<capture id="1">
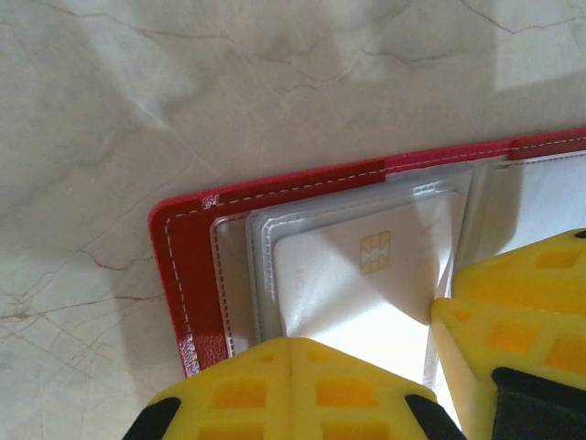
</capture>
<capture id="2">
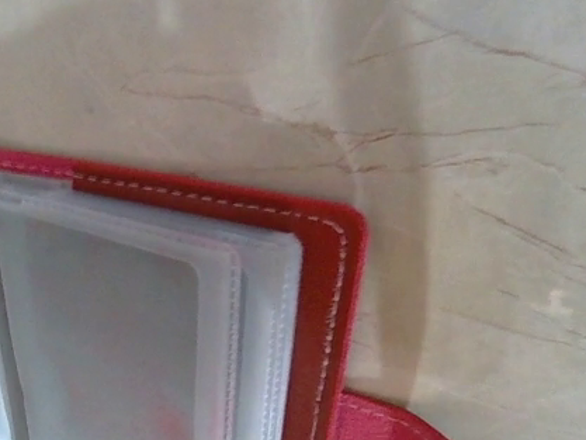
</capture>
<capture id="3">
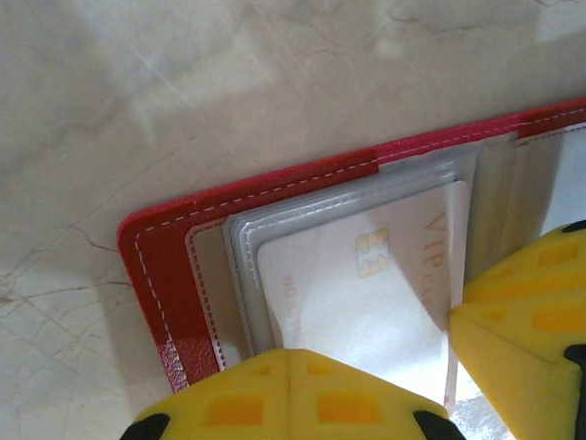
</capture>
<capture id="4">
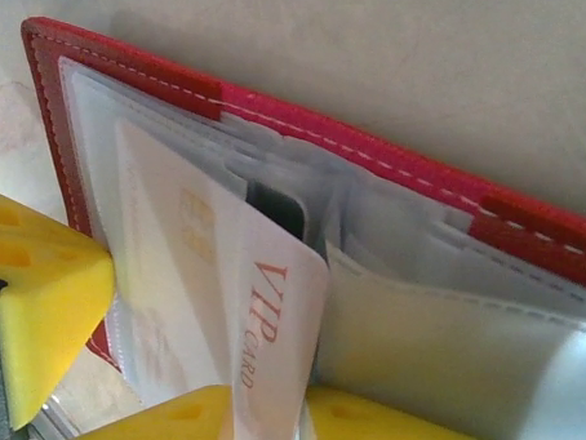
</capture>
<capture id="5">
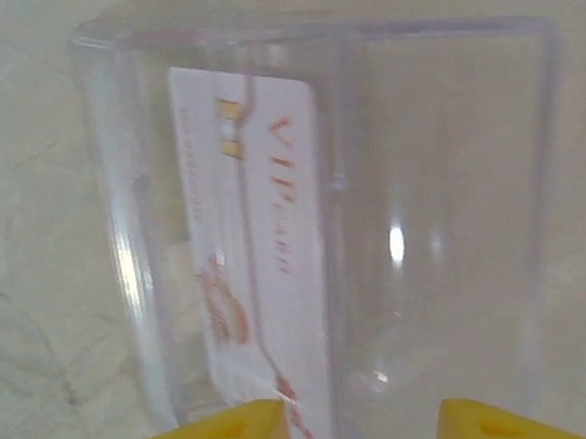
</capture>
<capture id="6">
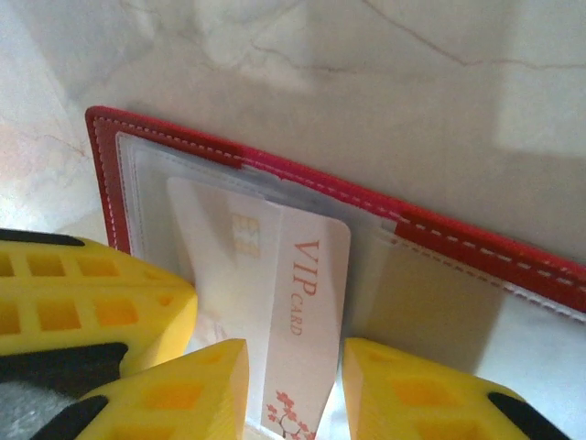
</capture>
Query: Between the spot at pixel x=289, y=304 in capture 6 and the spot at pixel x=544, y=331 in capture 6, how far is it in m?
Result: 0.055 m
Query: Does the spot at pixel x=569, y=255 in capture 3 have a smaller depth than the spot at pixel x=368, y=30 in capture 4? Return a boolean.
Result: false
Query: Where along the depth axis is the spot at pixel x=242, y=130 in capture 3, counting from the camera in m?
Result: 0.077 m
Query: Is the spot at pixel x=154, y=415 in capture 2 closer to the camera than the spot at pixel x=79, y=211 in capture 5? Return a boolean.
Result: true
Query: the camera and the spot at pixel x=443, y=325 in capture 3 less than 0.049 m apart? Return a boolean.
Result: false
